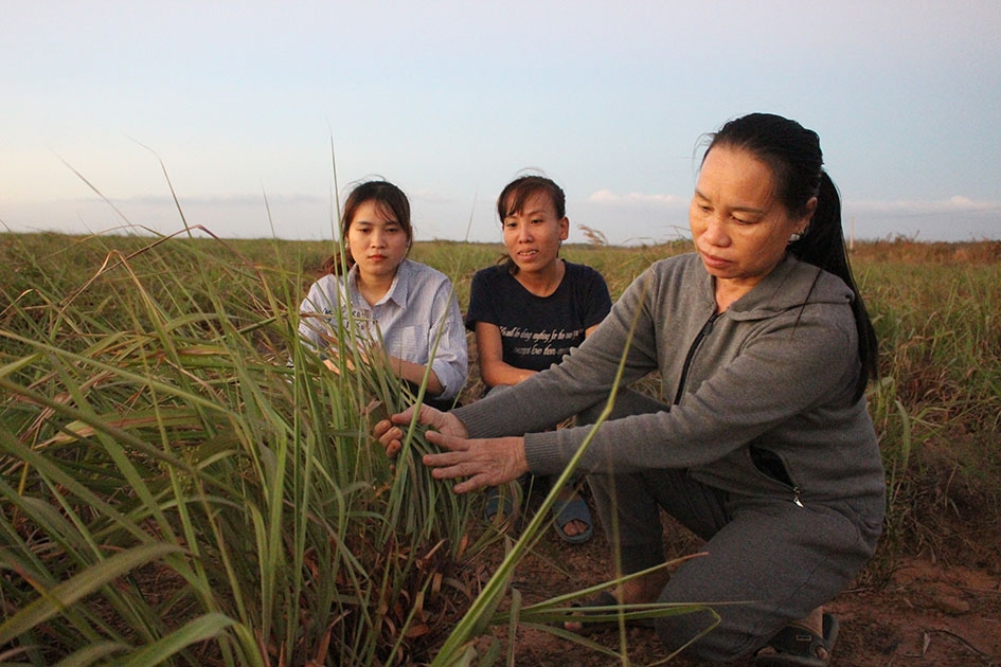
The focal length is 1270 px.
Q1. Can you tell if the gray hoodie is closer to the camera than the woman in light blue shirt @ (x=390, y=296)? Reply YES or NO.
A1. YES

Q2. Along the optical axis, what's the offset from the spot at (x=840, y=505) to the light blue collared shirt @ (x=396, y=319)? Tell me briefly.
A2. Around 0.72 metres, I think.

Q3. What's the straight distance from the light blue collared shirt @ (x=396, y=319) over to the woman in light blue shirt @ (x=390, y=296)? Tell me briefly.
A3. Straight line: 0.05 metres.

